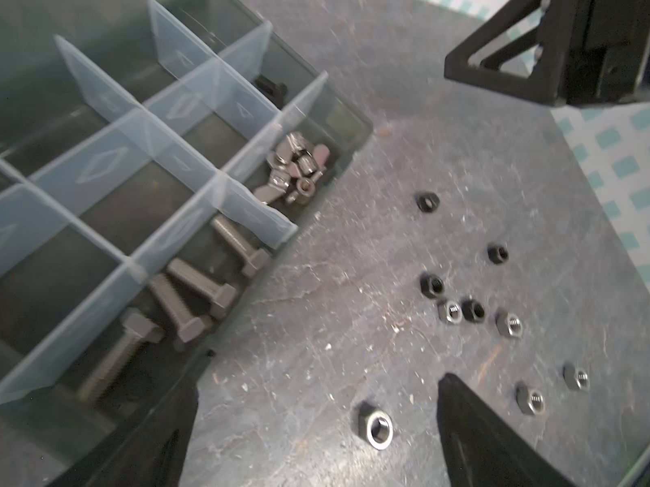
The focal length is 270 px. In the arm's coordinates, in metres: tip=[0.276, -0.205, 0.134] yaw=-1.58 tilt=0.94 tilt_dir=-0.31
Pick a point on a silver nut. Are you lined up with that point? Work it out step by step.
Silver nut: pixel (375, 425)
Where the gripper would land if lowered straight down: (248, 377)
Gap right in the picture ≈ 0.100 m
Gap up in the picture ≈ -0.035 m
Picture right, in the arm's axes = (cos(yaw), sin(yaw)) = (cos(-1.58), sin(-1.58)) = (-0.009, -1.000)
Picture up, in the arm's axes = (-sin(yaw), cos(yaw)) = (1.000, -0.009)
Move = gap right × picture right + gap up × picture up = 0.100 × (-0.009, -1.000) + (-0.035) × (1.000, -0.009) = (-0.036, -0.100) m
Target = tip + move = (0.276, -0.205) + (-0.036, -0.100) = (0.240, -0.305) m
Length of the move = √((-0.036)² + (-0.100)²) = 0.106 m
Lined up (within 0.02 m)? 0.106 ≥ 0.02, so no
